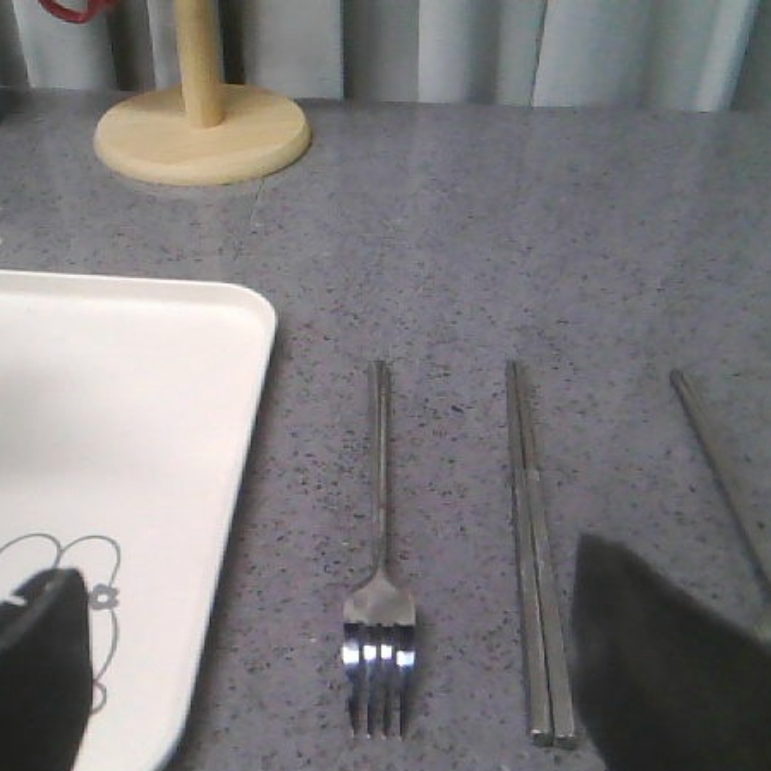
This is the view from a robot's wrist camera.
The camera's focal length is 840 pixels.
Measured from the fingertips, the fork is eighteen centimetres away.
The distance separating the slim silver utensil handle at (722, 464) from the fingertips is twenty-eight centimetres.
